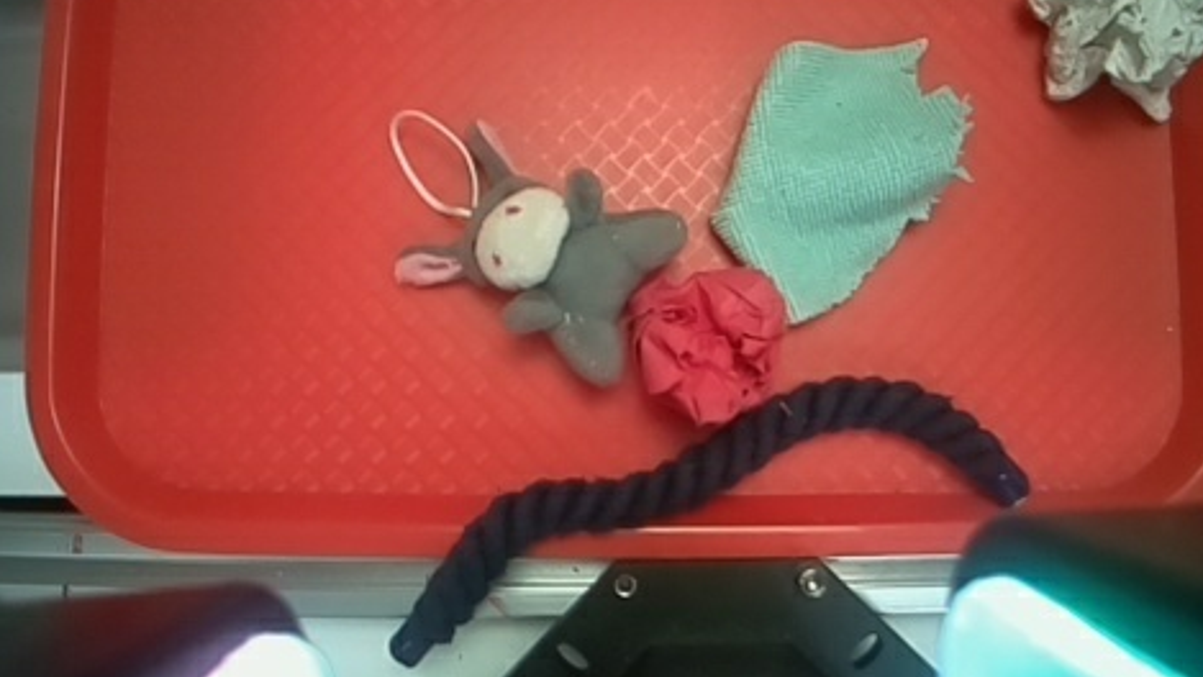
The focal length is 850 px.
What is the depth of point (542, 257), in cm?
25.4
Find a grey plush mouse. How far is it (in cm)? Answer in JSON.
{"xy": [545, 244], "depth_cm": 25.4}
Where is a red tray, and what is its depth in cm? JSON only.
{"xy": [124, 462], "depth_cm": 28.1}
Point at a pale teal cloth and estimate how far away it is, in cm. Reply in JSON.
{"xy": [840, 173], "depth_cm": 27.1}
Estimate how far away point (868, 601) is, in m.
0.277
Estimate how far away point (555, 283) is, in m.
0.258
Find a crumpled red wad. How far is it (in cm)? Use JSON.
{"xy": [706, 339], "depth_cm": 25.3}
